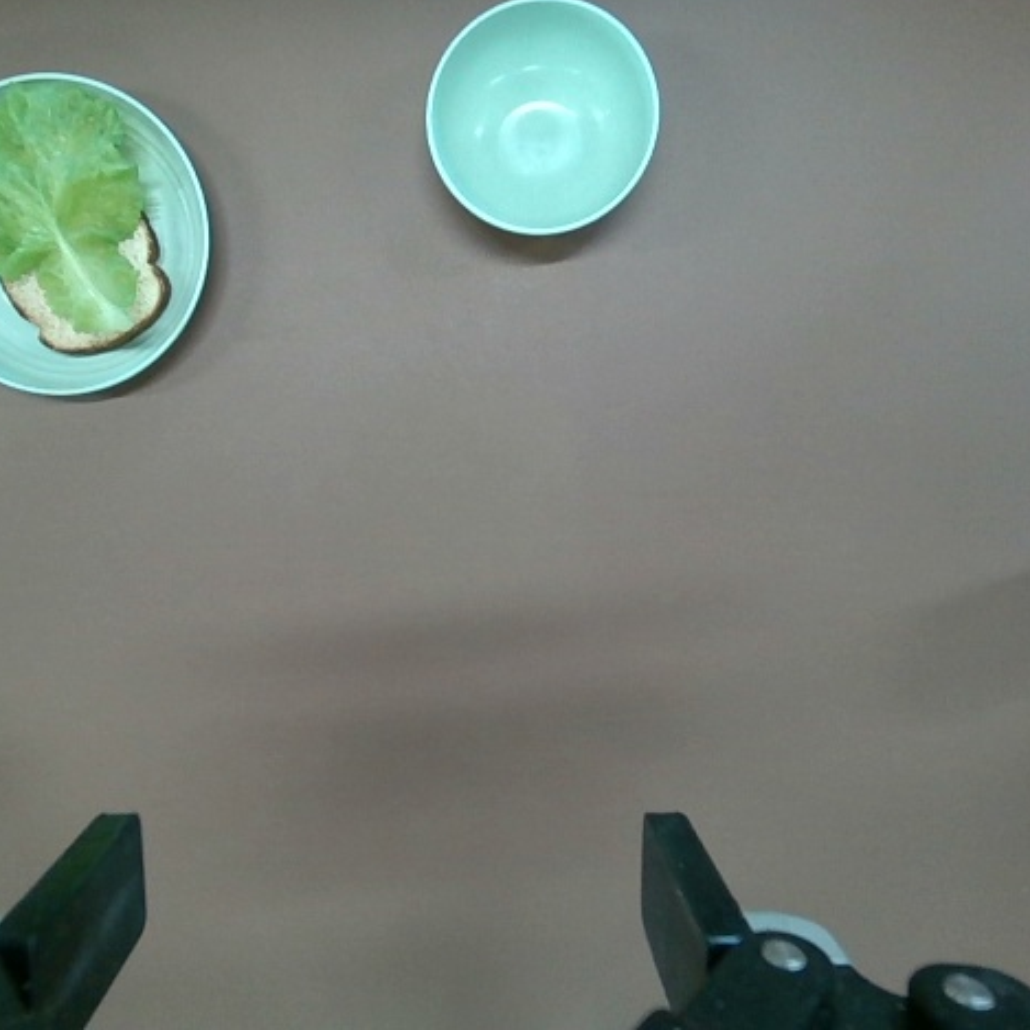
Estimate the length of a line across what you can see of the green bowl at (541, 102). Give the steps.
Physical span ≈ 13.6 cm
Opposite edges: (427, 115), (657, 115)
Apparent span = 657 − 427 = 230 px
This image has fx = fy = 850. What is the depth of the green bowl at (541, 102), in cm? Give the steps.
Distance = focal length × physical span ÷ apparent span = 850 × 13.6 ÷ 230 = 50.3 cm
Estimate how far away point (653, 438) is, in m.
0.562
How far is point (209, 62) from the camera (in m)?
0.545
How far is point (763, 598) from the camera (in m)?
0.572
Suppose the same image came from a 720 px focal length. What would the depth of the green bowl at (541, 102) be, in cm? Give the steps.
Distance = focal length × physical span ÷ apparent span = 720 × 13.6 ÷ 230 = 42.6 cm
